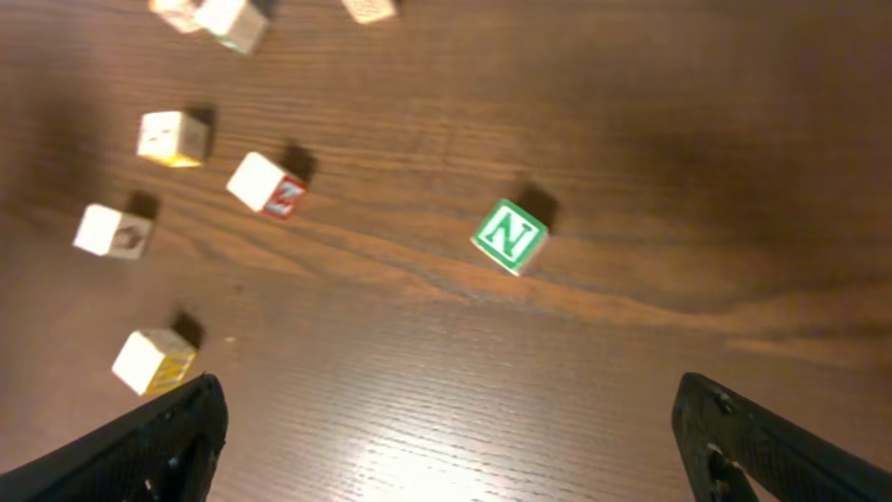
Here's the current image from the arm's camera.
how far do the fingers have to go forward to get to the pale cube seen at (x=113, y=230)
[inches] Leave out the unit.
8.4
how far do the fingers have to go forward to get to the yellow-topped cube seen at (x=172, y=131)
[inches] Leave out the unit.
9.5
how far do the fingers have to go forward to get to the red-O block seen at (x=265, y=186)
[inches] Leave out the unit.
7.9
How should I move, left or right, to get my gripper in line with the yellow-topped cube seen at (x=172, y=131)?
left
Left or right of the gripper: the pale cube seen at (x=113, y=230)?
left
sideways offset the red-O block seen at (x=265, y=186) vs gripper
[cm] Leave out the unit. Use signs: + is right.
-11.2
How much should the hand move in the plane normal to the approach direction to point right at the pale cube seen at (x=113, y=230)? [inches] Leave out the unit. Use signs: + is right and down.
-9.0, 1.8
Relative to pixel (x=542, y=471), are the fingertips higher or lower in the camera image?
higher
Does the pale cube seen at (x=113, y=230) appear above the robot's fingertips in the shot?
yes
